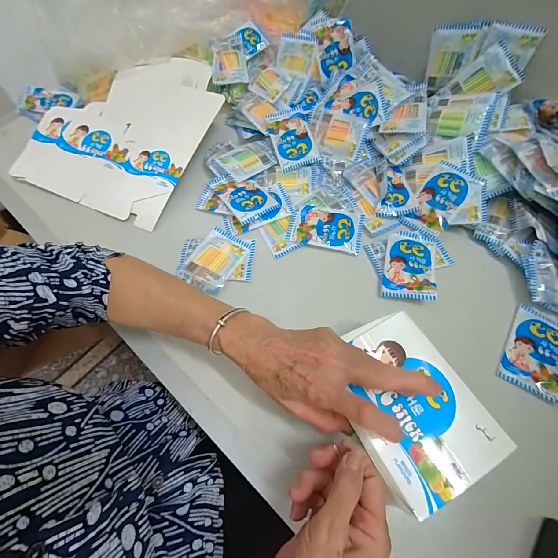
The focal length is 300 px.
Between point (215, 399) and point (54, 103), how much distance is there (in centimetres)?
64.4

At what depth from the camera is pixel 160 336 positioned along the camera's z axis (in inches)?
14.73

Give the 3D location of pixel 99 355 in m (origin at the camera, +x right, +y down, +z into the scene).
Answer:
(-0.624, 0.267, 1.048)

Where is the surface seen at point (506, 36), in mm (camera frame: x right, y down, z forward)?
(319, -340, 422)

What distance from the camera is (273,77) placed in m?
0.533

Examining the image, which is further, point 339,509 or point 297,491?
point 297,491

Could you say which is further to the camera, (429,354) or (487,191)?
(487,191)

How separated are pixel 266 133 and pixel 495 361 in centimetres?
46.8

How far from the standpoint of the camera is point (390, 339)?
29.4cm

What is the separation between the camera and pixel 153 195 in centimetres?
46.5

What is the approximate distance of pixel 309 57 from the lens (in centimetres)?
53.3

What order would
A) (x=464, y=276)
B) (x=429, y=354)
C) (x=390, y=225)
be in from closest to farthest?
(x=429, y=354) < (x=464, y=276) < (x=390, y=225)

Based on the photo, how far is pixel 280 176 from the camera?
1.623ft

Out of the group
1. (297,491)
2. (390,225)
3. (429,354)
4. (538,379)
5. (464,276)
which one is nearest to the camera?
(297,491)

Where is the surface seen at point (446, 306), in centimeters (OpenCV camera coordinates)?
(21.4, 3.5, 38.5)

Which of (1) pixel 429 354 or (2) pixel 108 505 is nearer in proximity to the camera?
(2) pixel 108 505

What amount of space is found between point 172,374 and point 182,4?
726mm

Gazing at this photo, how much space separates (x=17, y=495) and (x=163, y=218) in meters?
0.357

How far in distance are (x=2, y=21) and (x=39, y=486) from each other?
2.503 feet

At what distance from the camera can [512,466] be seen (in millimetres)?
308

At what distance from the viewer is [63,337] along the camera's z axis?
2.605 ft

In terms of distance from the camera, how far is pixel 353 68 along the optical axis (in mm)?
544

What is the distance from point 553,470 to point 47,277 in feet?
1.700
